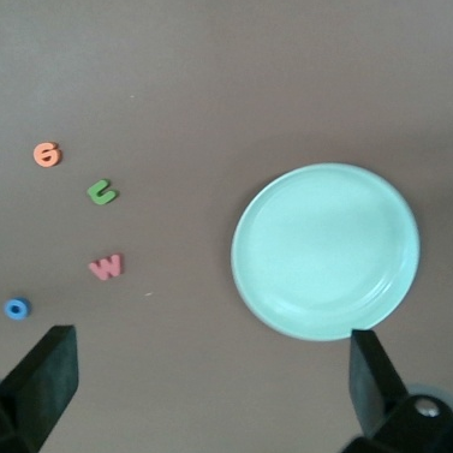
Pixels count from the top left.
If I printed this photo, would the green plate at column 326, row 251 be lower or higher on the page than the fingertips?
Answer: higher
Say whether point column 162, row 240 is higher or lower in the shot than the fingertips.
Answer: higher
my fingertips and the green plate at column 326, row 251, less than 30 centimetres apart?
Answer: no
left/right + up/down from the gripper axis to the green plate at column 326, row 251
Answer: right by 10.0 centimetres, down by 7.0 centimetres
